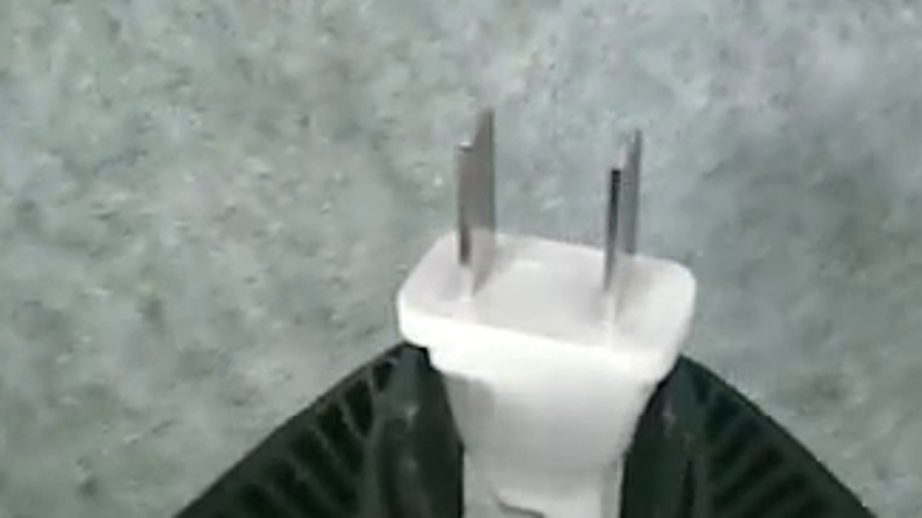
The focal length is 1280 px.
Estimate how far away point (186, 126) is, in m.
0.168
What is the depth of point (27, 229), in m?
0.173
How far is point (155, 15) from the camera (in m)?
0.162
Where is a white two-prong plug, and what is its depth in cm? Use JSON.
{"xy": [553, 337], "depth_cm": 11.2}
